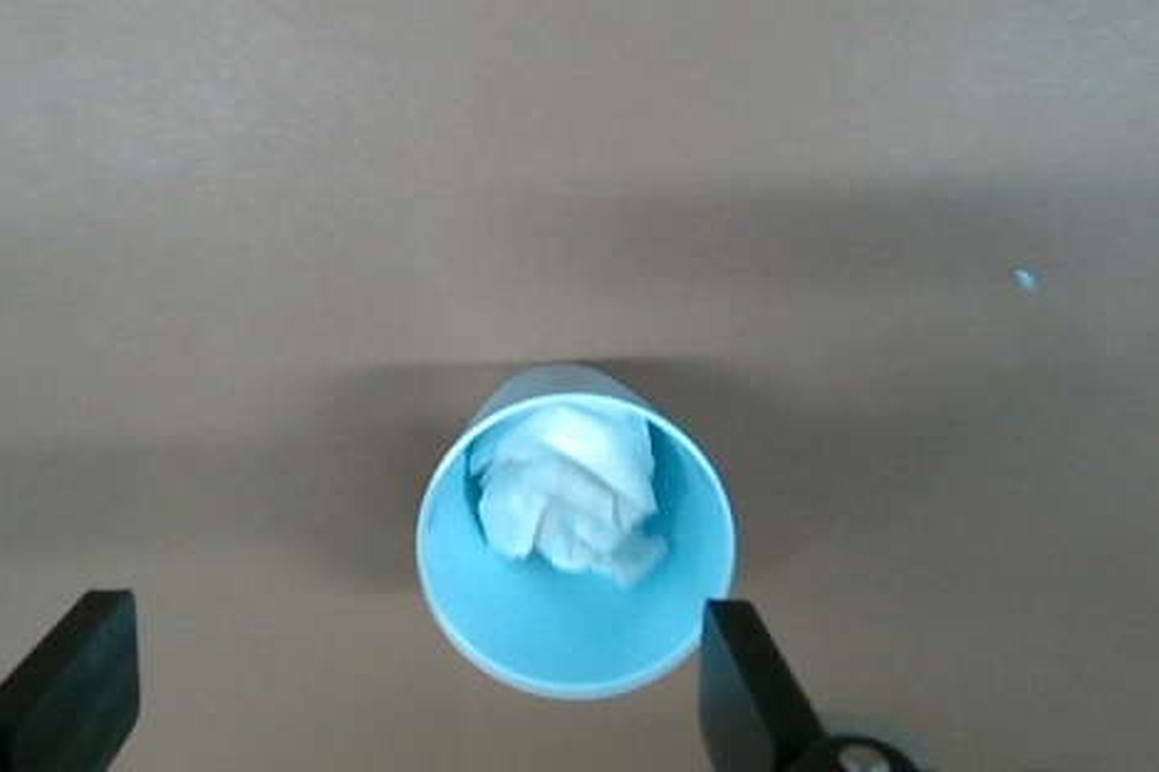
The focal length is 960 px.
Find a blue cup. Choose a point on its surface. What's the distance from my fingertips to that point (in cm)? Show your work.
Where the fingertips would meet: at (420, 650), depth ≈ 16.4 cm
Blue cup: at (553, 634), depth ≈ 26.6 cm
Forward = object depth - fingertip depth = 26.6 - 16.4 = 10.2 cm
Right of the fingertips ≈ 3.1 cm
Down from the fingertips ≈ 3.4 cm
Distance = sqrt(forward^2 + right^2 + down^2) = sqrt(10.2^2 + 3.1^2 + 3.4^2) = 11.2 cm
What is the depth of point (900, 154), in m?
0.29
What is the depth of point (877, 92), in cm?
29.2
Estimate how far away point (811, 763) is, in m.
0.10
